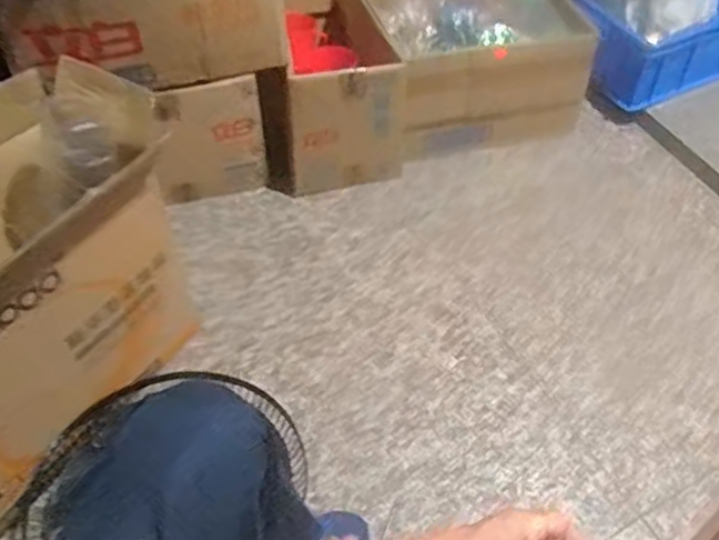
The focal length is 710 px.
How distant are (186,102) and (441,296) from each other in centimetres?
50.7

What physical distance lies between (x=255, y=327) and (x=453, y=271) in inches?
13.44

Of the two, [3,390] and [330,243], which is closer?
[3,390]

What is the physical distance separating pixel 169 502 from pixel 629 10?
1451 mm

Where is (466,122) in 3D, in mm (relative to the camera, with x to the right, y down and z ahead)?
(215, -287, 1377)

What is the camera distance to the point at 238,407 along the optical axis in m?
0.525

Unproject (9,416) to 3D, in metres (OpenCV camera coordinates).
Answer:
(-0.387, 0.165, 0.877)

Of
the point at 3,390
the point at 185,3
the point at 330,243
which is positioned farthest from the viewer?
the point at 330,243

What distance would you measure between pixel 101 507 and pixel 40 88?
1.943 feet

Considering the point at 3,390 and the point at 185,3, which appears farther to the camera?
the point at 185,3

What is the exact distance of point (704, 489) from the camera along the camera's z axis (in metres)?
0.953

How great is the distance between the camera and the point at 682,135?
1419mm

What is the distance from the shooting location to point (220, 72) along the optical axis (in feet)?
3.797

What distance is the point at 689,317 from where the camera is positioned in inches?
45.52

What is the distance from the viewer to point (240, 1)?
1076 mm

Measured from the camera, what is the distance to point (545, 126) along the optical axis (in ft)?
4.791

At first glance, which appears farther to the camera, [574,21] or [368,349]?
[574,21]

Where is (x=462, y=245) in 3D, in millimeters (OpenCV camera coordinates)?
(190, -45, 1268)

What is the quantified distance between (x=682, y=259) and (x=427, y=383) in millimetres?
543

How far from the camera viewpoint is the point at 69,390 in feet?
3.100

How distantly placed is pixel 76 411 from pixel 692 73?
131.5 centimetres

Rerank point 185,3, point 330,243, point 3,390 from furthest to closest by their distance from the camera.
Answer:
point 330,243 > point 185,3 > point 3,390

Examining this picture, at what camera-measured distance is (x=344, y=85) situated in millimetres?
1195
